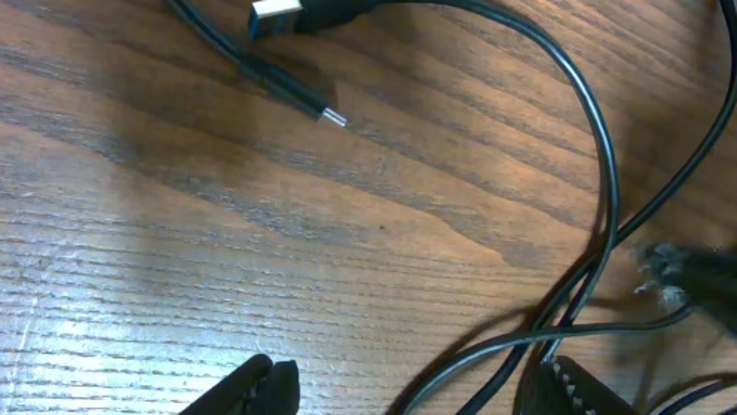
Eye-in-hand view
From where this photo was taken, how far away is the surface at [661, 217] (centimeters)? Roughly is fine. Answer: About 20 centimeters.
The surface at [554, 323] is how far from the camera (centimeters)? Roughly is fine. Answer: It's 19 centimeters away.
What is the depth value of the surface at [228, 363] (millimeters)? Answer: 150 millimeters.
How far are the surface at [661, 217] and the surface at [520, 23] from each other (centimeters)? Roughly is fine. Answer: 11 centimeters
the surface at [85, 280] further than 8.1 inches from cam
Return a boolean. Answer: False
